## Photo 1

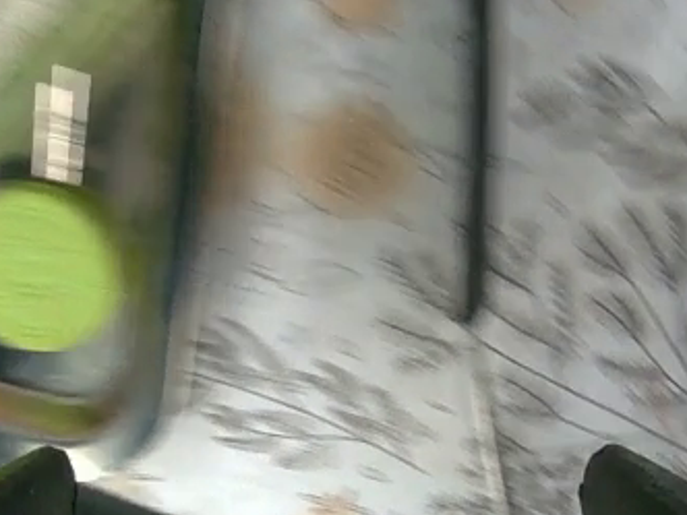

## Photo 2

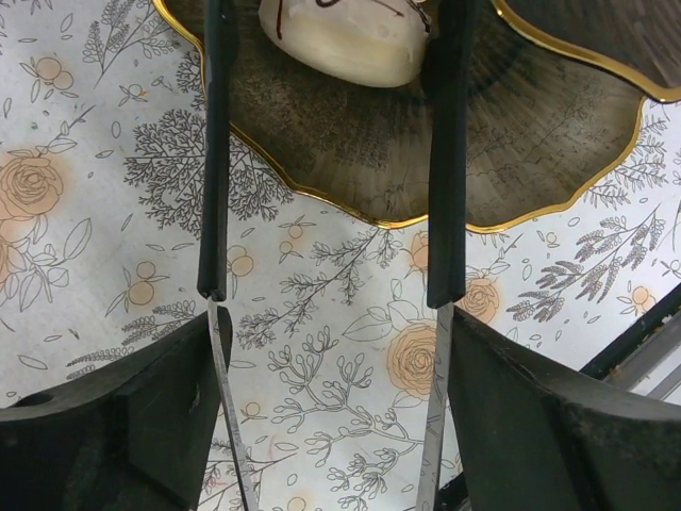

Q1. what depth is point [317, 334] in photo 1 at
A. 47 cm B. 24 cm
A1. B.

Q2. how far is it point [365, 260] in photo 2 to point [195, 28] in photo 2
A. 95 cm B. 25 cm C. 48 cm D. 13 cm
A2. D.

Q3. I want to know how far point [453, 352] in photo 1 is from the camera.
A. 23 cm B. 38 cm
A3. A.

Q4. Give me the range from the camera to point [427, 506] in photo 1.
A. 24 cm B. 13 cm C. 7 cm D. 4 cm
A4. A.

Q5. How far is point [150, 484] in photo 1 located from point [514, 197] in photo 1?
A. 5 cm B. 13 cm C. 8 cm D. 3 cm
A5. B.

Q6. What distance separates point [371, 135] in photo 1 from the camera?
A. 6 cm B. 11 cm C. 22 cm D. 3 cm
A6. C.

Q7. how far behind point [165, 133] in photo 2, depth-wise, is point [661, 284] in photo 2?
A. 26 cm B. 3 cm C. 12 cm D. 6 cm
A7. D.

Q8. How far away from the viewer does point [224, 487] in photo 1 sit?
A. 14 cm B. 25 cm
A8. B.

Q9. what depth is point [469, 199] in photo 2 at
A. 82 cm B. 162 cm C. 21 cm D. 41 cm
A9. C.

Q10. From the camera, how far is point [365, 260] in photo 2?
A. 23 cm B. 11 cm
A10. A.

